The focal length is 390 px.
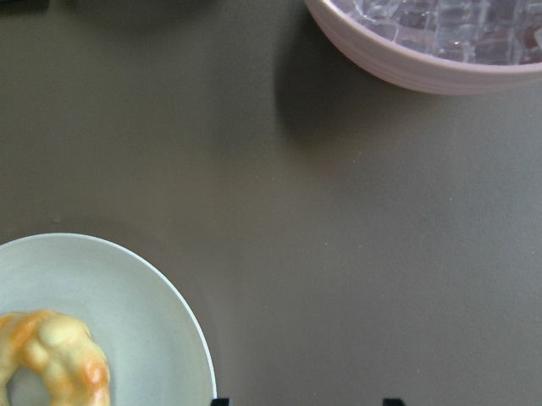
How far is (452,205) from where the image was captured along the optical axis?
24.8 cm

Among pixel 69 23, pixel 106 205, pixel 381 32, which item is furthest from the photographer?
pixel 69 23

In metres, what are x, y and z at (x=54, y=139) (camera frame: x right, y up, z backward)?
(-0.155, 0.044, -0.280)

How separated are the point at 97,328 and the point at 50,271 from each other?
0.050 m

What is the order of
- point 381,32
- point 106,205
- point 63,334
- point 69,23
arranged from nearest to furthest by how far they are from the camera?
point 381,32 < point 63,334 < point 106,205 < point 69,23

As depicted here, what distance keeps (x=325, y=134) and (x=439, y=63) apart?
10.6cm

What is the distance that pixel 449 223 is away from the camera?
247 millimetres

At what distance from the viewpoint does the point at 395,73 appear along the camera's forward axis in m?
0.188

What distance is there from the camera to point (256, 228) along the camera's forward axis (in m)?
0.258

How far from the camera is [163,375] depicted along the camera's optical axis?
247mm

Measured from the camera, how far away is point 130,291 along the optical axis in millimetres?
251

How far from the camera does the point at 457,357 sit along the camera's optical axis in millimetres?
235

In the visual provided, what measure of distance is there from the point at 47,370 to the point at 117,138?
0.507 feet

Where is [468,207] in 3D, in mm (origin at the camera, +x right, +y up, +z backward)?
(124, -4, -247)

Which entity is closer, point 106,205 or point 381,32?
point 381,32

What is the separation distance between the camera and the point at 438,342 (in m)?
0.238

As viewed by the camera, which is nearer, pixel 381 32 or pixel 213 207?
pixel 381 32

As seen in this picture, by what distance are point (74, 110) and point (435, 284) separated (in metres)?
0.273

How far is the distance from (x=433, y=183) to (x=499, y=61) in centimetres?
7.8

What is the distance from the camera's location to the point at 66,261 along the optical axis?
257 mm

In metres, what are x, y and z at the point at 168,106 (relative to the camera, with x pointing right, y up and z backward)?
(-0.073, 0.067, -0.275)

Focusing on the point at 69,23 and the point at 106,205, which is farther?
the point at 69,23

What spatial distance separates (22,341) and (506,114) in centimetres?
33.6
